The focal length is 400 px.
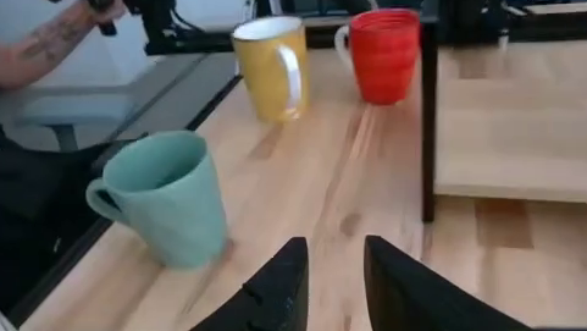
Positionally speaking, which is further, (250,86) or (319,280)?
(250,86)

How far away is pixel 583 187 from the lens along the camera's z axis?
0.300m

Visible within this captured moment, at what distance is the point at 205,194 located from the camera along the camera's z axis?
1.064ft

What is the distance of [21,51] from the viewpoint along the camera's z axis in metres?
0.728

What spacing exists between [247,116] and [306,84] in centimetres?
10.1

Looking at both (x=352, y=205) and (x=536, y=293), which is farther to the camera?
(x=352, y=205)

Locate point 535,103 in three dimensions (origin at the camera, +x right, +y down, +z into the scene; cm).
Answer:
(24.7, -6.4, 40.4)

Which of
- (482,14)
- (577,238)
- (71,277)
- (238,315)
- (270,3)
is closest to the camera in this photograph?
(238,315)

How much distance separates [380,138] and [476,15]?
32.1 cm

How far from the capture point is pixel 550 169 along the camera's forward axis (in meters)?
0.322

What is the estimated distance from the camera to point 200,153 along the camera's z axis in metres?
0.345

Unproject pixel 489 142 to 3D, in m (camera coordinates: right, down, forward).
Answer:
(0.181, -0.021, 0.364)

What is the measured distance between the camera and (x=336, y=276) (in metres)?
0.325

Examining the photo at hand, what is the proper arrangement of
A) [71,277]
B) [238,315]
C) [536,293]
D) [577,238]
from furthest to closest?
[71,277] → [577,238] → [536,293] → [238,315]

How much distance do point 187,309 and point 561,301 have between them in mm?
284

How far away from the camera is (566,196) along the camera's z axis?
0.991ft

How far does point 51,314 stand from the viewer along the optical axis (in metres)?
0.336

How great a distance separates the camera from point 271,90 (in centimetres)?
51.0

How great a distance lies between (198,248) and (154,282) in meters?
0.051

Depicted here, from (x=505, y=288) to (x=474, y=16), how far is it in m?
0.496

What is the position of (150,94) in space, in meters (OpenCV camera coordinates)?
(-0.955, -0.471, 2.698)

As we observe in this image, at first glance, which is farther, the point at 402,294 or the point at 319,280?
the point at 319,280

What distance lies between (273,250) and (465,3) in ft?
1.695
